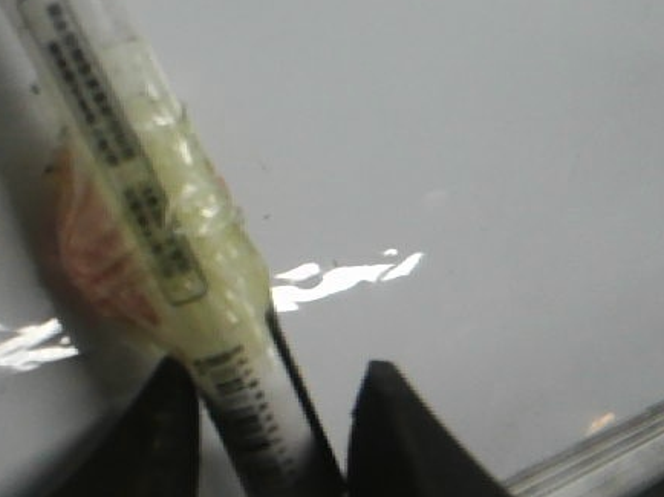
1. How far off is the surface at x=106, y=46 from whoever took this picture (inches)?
The depth is 3.6 inches.
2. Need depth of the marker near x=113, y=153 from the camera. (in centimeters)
It's roughly 9.3 centimeters from the lens.
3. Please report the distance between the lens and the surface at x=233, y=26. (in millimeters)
It's 139 millimeters away.
